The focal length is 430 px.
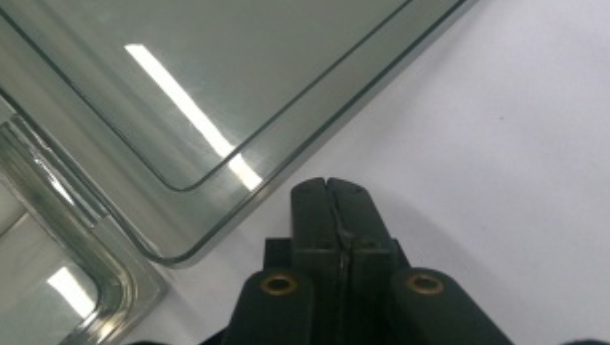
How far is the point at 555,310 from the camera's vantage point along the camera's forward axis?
0.116m

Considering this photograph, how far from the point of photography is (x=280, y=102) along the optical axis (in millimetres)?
130

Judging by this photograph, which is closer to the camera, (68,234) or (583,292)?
(68,234)

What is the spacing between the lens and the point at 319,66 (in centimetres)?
13.2

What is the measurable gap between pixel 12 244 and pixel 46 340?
29mm

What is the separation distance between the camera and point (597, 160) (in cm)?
12.4

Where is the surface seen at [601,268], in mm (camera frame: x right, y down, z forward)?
(79, 26, 118)

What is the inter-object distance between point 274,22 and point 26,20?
79 millimetres

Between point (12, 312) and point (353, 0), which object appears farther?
point (353, 0)

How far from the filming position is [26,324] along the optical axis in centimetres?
11.4

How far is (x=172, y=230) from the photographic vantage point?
0.393ft

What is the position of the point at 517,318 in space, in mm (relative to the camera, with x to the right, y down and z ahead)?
(56, 39, 115)

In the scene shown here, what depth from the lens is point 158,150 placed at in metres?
0.126

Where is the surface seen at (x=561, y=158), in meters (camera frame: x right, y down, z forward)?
(0.072, -0.004, 0.125)

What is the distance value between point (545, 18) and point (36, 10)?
0.520 feet

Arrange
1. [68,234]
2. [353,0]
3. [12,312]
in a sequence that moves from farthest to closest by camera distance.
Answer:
[353,0] → [12,312] → [68,234]

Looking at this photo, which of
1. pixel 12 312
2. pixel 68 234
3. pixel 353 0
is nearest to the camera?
pixel 68 234

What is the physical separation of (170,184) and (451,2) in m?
0.101

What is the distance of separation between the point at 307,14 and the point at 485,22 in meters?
0.054

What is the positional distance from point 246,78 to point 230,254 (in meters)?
0.052

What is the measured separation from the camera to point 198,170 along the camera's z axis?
0.408ft

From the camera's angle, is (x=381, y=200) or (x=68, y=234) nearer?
(x=68, y=234)

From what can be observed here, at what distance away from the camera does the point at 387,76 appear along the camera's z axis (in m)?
0.130
